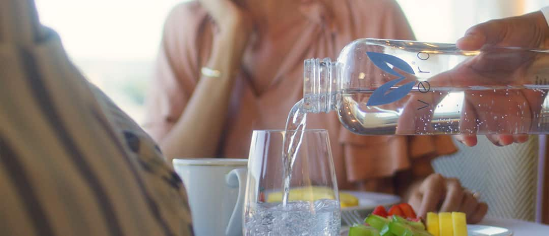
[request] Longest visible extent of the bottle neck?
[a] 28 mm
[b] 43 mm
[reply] [b]
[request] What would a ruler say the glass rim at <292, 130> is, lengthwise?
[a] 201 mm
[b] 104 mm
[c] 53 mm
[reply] [c]
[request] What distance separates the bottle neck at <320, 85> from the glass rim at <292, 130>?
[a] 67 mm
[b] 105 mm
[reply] [b]
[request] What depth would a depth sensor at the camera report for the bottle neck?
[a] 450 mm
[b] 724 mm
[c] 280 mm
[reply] [b]
